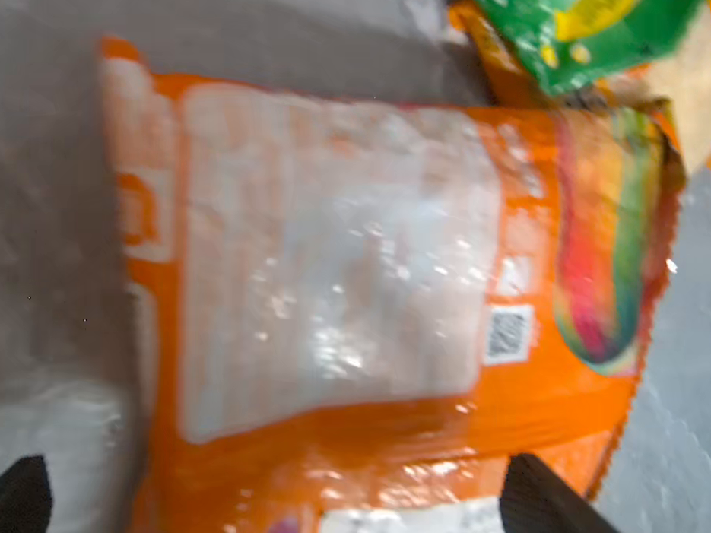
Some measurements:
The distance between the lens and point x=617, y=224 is 0.126 m.
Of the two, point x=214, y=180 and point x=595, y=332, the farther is point x=595, y=332.
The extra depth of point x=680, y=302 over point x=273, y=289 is 0.131 m.
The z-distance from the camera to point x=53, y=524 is 0.122 m.
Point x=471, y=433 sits 0.116 m from the camera.
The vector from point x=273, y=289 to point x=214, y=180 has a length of 0.020 m.
